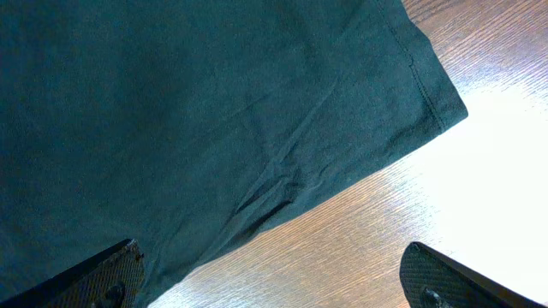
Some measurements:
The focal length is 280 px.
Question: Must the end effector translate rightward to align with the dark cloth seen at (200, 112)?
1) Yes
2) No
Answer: 2)

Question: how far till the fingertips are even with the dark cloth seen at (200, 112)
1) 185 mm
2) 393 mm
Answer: 1)

